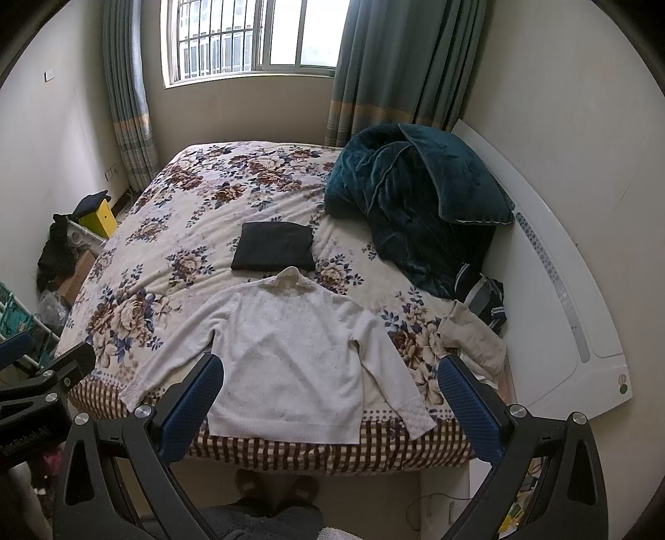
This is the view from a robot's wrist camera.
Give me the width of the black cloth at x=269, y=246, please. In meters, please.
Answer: 0.462 m
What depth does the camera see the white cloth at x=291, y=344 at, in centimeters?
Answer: 119.1 cm
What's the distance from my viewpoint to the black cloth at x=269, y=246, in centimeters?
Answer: 150.5 cm
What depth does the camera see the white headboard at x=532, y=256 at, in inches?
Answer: 47.7 in
